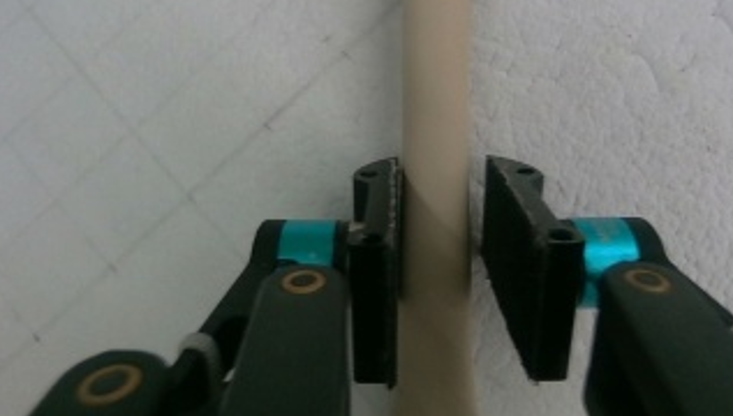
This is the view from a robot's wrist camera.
From the lens, the handle seen at (433, 79) is about 9.0 centimeters away.
The estimated depth of the point at (151, 86) from the camera is 11.7 centimeters.
Seen from the camera, the point at (516, 199) lies at a depth of 7.7 centimeters.
From the viewpoint of this photo, the point at (223, 236) is 11.6 centimeters away.
The distance separating the point at (223, 236) and the handle seen at (433, 79) is roughly 6.0 centimeters.
